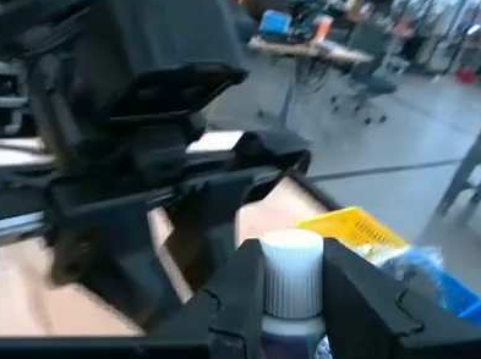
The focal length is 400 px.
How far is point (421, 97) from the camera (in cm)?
535.0
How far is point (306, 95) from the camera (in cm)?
402.5
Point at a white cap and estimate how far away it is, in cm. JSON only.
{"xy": [291, 247], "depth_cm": 9.4}
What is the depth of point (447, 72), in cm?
549.7
